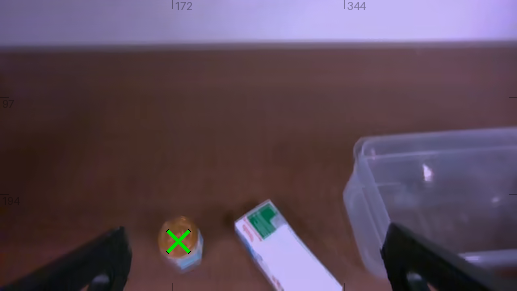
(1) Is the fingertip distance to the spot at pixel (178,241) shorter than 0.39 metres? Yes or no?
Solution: Yes
